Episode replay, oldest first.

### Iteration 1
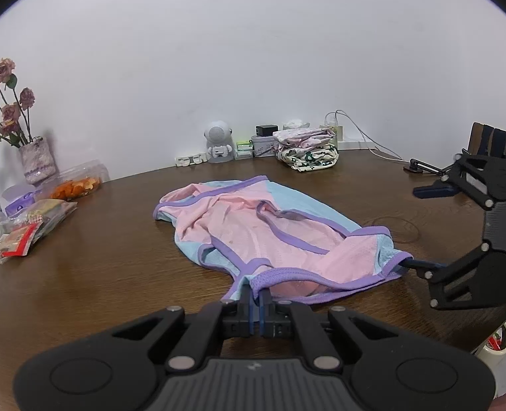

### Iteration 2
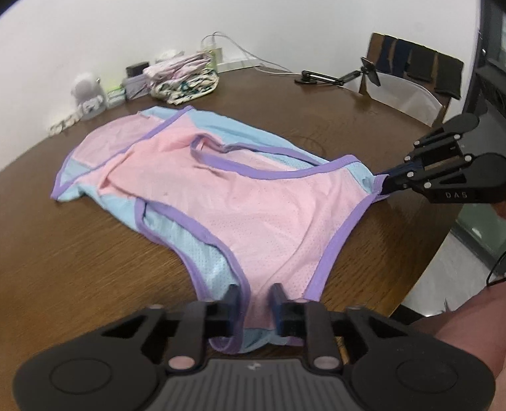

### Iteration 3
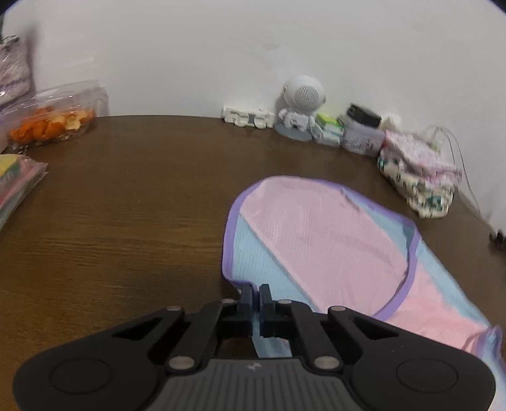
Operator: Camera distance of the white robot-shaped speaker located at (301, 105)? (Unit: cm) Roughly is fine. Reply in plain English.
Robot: Approximately 45 centimetres.
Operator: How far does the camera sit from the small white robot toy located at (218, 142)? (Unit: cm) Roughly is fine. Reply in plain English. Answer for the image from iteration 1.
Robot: Its depth is about 76 centimetres.
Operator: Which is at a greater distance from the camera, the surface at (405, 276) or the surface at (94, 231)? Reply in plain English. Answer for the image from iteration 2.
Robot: The surface at (94, 231) is further.
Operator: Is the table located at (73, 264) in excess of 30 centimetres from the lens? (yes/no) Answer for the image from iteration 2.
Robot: no
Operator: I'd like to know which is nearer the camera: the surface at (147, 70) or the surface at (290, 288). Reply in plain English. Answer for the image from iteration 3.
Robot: The surface at (290, 288) is nearer the lens.
